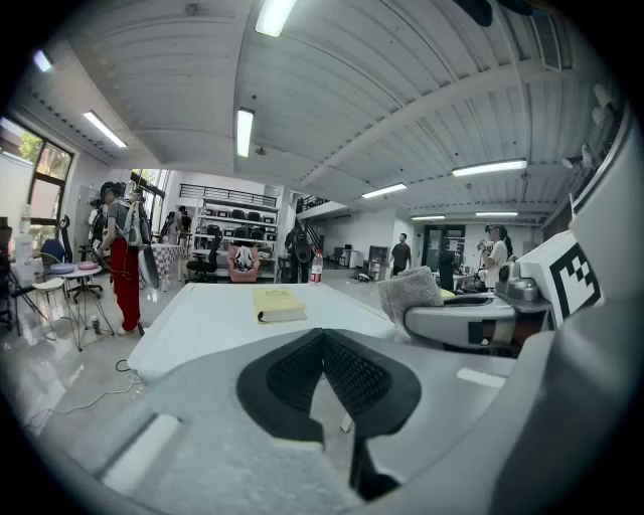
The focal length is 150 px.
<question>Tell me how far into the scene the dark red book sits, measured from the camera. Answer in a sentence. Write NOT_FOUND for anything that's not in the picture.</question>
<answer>NOT_FOUND</answer>
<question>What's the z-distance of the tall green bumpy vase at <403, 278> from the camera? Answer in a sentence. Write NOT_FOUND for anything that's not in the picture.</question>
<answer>NOT_FOUND</answer>
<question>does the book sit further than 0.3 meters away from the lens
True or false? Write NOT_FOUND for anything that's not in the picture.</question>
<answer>True</answer>
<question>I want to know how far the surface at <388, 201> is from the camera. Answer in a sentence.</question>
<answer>The surface at <388, 201> sits about 4.90 meters away.</answer>
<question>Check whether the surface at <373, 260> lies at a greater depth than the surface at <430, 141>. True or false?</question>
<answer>True</answer>
